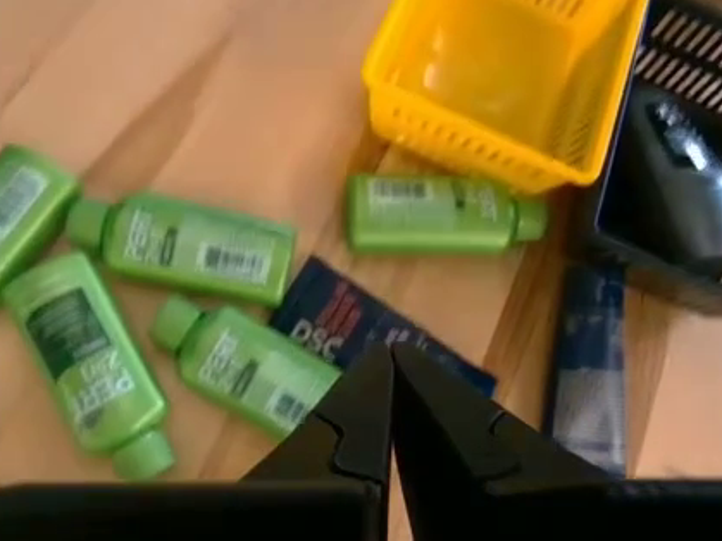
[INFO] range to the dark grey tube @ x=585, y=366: 0.257m
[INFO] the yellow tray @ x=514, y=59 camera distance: 0.325m
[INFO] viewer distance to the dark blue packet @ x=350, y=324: 0.250m
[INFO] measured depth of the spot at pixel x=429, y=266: 0.279m
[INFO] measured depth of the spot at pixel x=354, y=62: 0.306m
